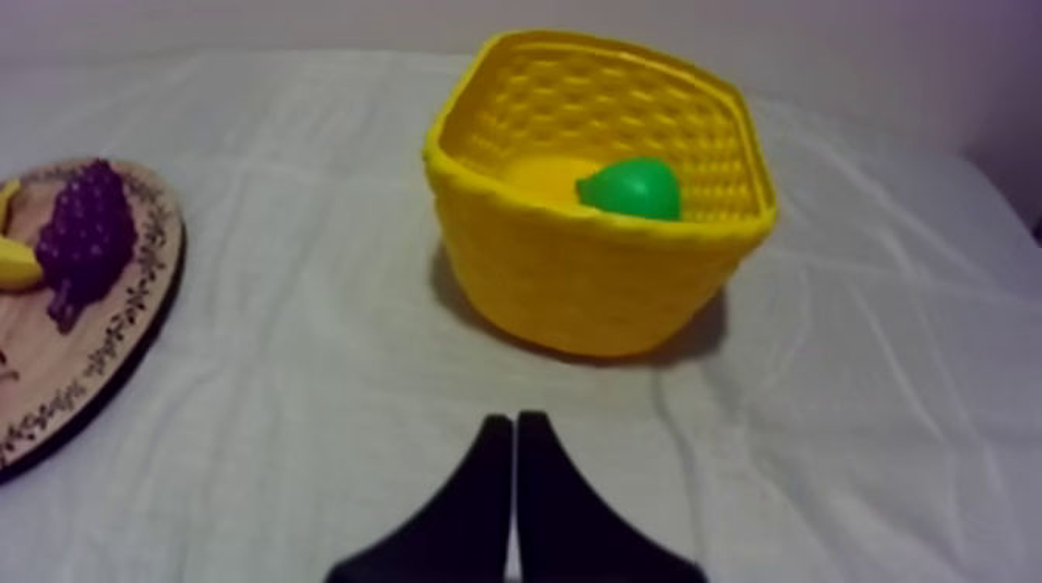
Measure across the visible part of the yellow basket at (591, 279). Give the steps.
Real span ≈ 16.4 cm
Edges: (438, 118), (736, 267)
Span in pixels = sqrt((736 - 438)^2 + (267 - 118)^2) = 333 px
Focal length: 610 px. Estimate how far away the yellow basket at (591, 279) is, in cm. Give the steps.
Distance = focal length * real span / span in pixels = 610 * 16.4 / 333 = 30.0 cm
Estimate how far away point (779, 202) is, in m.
0.48
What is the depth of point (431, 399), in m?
0.30
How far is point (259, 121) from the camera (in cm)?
46.2
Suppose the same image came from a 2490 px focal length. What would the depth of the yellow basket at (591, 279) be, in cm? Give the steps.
Distance = focal length * real span / span in pixels = 2490 * 16.4 / 333 = 122.6 cm
